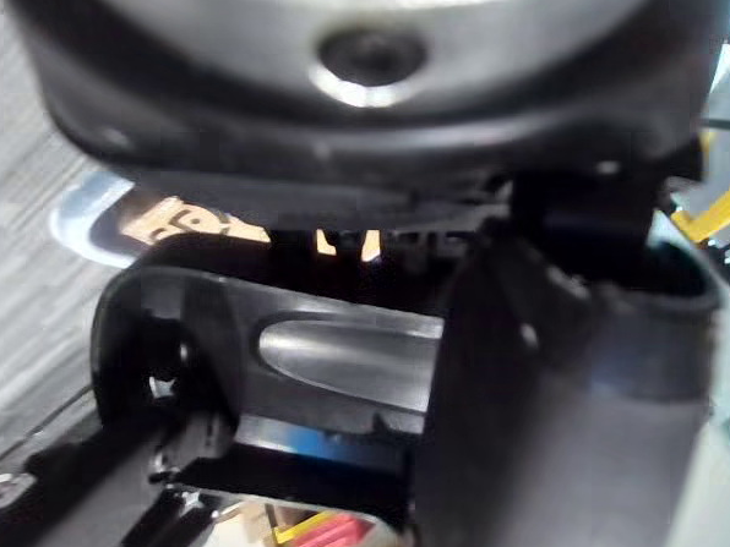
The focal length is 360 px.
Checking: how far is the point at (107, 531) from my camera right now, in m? roughly 0.120 m
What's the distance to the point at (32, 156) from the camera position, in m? roughly 0.792 m
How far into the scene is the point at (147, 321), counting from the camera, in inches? roughly 5.8 in
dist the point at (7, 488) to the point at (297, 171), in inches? roughly 7.4 in
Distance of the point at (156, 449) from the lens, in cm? roughly 13.6 cm
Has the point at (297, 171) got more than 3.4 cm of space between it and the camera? yes
